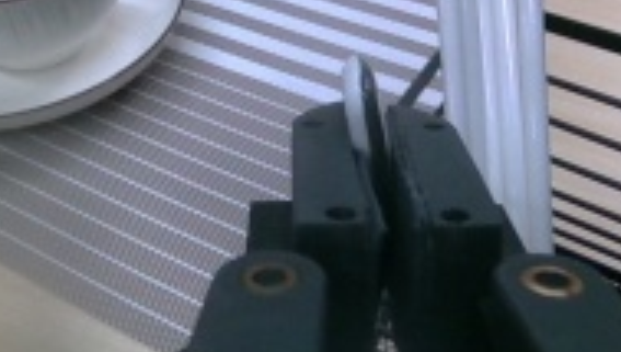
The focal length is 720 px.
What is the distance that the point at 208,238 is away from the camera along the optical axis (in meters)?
0.32

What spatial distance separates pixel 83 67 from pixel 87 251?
0.12 m

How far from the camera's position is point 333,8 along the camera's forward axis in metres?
0.42

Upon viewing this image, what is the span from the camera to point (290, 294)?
0.226ft

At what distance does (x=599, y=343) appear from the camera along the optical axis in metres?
0.06

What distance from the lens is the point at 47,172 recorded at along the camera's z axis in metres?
0.35

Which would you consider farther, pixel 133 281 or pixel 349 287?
pixel 133 281

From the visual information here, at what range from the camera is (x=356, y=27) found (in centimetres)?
41.1

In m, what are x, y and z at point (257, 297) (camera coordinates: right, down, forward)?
(-0.005, 0.011, 0.068)

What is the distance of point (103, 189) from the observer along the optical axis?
1.113ft

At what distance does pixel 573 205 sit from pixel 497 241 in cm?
25.9

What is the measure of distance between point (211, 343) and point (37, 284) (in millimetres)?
268

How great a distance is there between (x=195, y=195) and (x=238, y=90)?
0.07 metres

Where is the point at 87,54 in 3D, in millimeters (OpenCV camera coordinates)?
(-124, -68, 390)

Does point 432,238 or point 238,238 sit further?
point 238,238

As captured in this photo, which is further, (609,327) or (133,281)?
(133,281)

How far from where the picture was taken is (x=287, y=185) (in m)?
0.34
